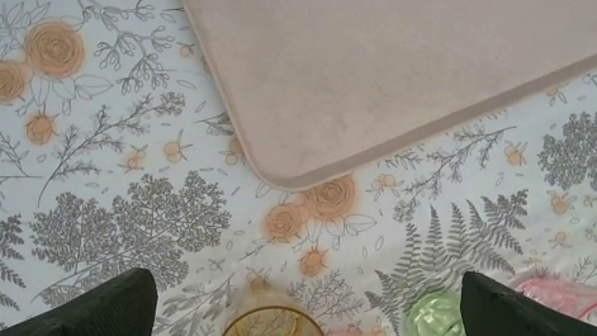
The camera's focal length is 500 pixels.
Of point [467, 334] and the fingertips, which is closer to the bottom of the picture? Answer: point [467, 334]
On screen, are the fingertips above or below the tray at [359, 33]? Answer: below
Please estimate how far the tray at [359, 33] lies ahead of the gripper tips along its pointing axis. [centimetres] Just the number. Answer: 25.9
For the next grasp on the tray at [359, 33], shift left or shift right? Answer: right
